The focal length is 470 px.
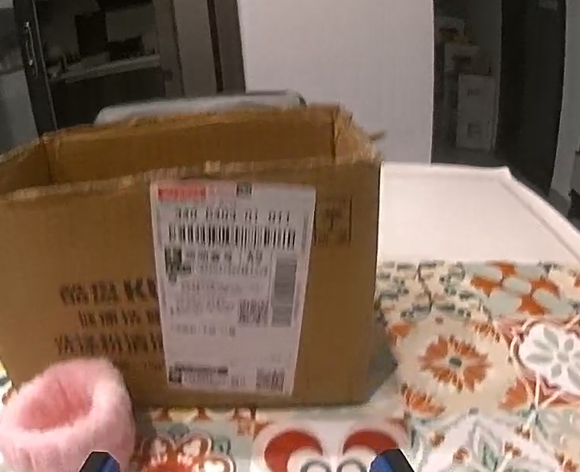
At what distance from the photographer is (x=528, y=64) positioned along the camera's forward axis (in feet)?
9.038

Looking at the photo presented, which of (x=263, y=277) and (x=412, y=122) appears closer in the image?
(x=263, y=277)

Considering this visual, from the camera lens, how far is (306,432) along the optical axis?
0.251 metres

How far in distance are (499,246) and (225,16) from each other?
1166 mm

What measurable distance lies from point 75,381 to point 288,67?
4.281 feet

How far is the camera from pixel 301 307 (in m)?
0.233

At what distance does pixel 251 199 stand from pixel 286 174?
1.9 cm

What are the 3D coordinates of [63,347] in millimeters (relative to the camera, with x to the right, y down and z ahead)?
(-129, 60, 242)

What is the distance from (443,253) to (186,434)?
29.9cm

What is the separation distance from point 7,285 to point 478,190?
56.1 centimetres

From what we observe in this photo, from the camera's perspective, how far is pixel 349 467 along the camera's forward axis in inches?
8.99

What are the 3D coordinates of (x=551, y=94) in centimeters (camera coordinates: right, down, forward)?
(158.0, -92.7, 248.6)

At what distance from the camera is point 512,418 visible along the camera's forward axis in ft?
0.828

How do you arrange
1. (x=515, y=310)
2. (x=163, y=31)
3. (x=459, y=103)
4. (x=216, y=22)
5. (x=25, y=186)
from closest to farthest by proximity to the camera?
(x=25, y=186), (x=515, y=310), (x=216, y=22), (x=163, y=31), (x=459, y=103)

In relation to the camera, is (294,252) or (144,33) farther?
(144,33)

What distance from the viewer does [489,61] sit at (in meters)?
3.211

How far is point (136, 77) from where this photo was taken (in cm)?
316.0

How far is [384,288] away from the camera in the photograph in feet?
1.267

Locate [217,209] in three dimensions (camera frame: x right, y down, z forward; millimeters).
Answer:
(-32, -12, 208)

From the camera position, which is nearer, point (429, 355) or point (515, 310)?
point (429, 355)

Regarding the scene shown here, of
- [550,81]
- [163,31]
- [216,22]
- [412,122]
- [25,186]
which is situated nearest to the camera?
[25,186]

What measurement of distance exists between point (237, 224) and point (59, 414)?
0.143 m

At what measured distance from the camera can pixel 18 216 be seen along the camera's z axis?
20.5 centimetres
